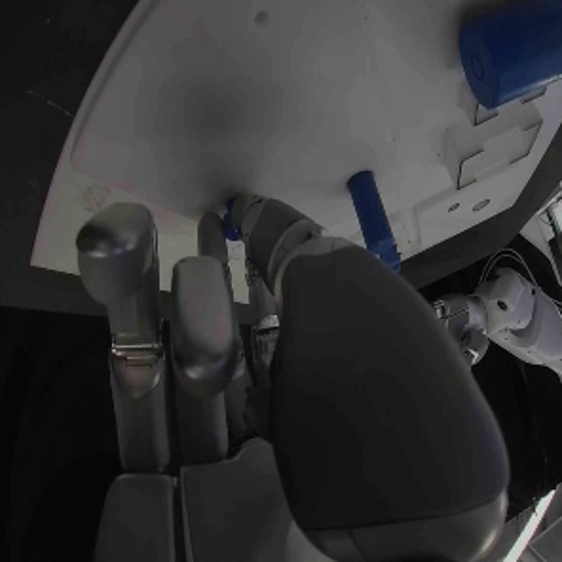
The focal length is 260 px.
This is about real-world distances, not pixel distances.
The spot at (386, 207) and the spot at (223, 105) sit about 16.7 cm from each other.
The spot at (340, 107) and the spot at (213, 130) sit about 5.1 cm from each other.
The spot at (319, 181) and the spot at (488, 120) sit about 10.7 cm from each other.
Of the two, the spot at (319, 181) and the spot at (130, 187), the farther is the spot at (319, 181).
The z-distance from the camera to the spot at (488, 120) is 10.7 cm.
